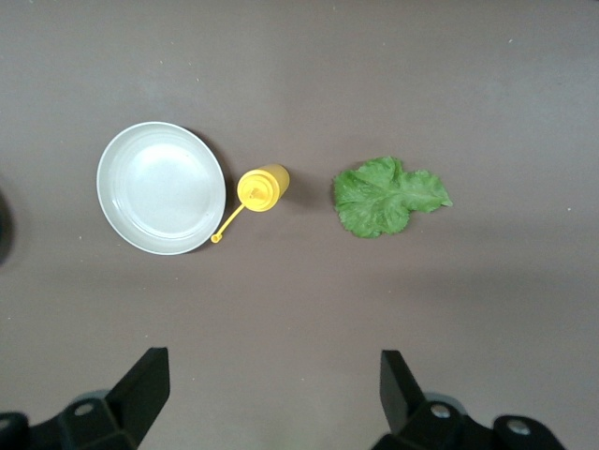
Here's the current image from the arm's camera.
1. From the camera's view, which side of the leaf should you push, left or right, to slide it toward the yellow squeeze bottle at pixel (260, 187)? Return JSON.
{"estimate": "right"}
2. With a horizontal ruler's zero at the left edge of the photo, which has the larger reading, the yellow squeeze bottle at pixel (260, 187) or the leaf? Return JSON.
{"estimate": "the leaf"}
